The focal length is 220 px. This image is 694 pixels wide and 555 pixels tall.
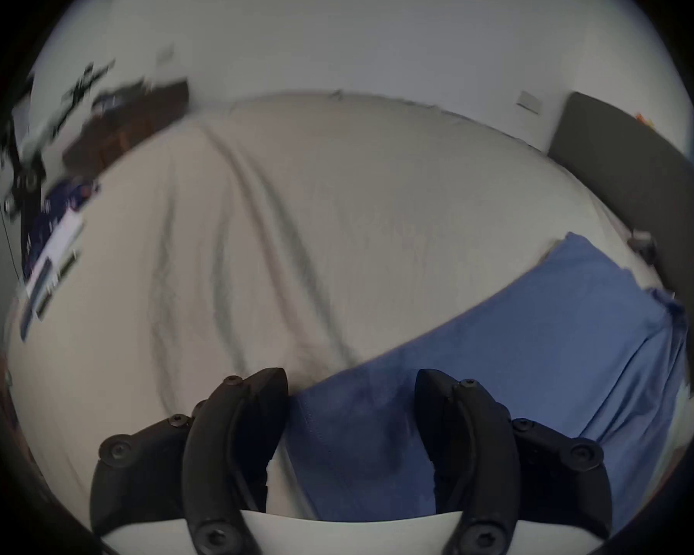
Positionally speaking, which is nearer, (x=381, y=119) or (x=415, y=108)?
(x=381, y=119)

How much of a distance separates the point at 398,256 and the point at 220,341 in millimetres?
117

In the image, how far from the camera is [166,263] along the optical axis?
0.131m

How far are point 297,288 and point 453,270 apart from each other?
0.099 metres

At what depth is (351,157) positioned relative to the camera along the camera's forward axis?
0.775 feet

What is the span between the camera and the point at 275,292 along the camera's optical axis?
0.119 m

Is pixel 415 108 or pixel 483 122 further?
pixel 483 122

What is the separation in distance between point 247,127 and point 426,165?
35.7cm

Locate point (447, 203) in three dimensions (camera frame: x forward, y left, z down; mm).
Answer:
(185, -95, -70)

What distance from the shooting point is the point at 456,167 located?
0.246 metres

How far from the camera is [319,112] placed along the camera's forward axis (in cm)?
41.3

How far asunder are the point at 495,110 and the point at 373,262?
4.402 ft

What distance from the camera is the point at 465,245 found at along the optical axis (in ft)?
0.493

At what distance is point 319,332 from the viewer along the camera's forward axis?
106 millimetres

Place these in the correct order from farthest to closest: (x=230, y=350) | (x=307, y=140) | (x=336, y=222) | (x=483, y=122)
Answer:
(x=483, y=122) → (x=307, y=140) → (x=336, y=222) → (x=230, y=350)

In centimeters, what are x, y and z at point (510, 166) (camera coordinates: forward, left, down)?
(29.8, -30.2, -20.8)

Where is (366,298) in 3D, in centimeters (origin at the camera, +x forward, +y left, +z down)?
(11.9, -1.1, 1.2)

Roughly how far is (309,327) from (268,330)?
0.071ft

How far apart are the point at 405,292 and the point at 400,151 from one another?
0.230 metres

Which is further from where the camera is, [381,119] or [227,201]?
[381,119]

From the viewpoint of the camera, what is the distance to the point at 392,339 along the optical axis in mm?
106

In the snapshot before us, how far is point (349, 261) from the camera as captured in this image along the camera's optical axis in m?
0.135

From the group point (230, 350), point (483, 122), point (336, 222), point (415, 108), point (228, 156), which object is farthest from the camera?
point (483, 122)
